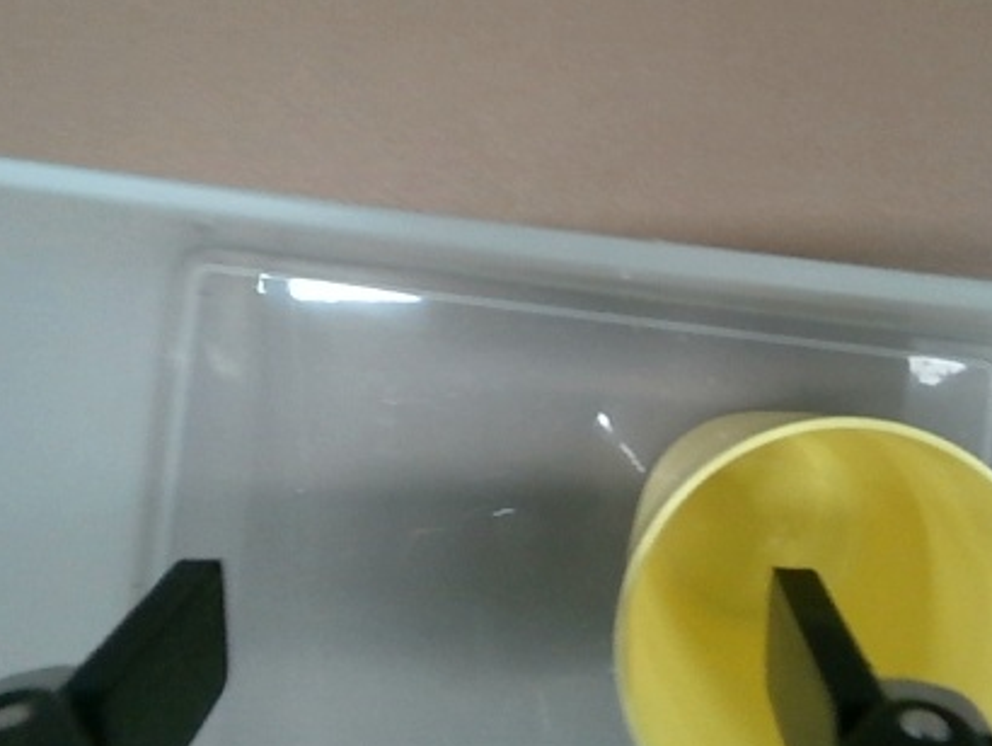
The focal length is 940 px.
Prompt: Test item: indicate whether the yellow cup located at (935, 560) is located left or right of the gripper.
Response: Right

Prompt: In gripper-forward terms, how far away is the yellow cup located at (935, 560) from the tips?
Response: 36 millimeters

